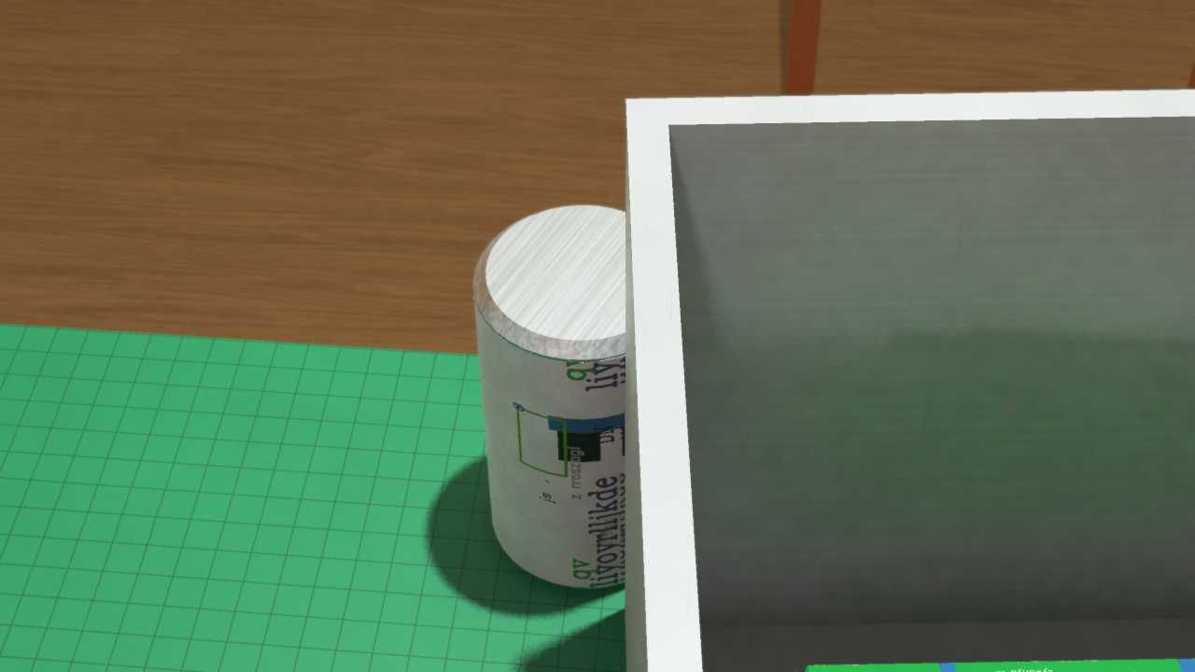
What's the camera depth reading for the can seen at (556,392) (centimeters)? 55.6 centimetres
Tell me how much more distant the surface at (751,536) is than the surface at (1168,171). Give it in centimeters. 10.9 centimetres
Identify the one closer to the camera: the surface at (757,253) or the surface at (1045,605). the surface at (757,253)
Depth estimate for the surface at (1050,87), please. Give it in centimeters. 189.3 centimetres
